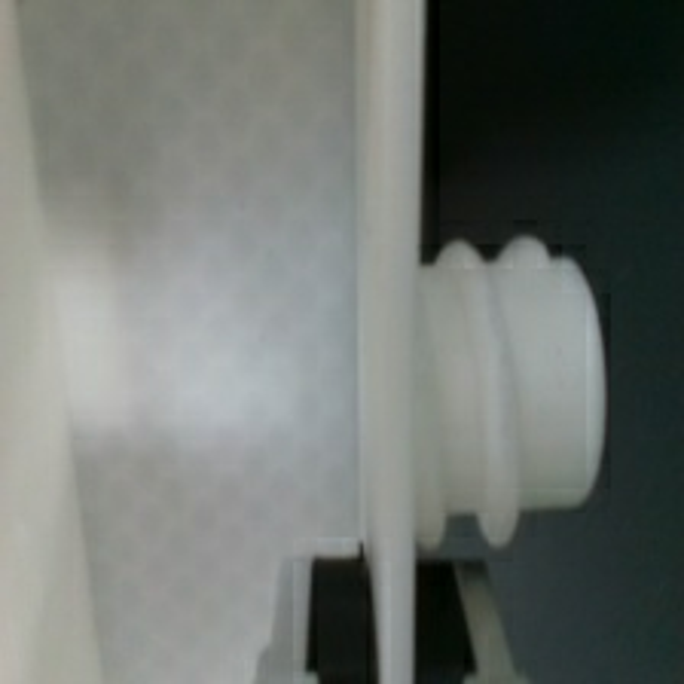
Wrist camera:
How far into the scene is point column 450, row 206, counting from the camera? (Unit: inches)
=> 4.3 inches
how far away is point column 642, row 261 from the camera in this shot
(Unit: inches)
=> 4.5 inches
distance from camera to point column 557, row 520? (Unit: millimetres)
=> 126 millimetres
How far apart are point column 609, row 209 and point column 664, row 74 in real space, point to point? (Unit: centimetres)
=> 1.9 centimetres
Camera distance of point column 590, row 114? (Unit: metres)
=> 0.107 metres
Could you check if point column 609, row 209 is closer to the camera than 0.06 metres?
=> Nope
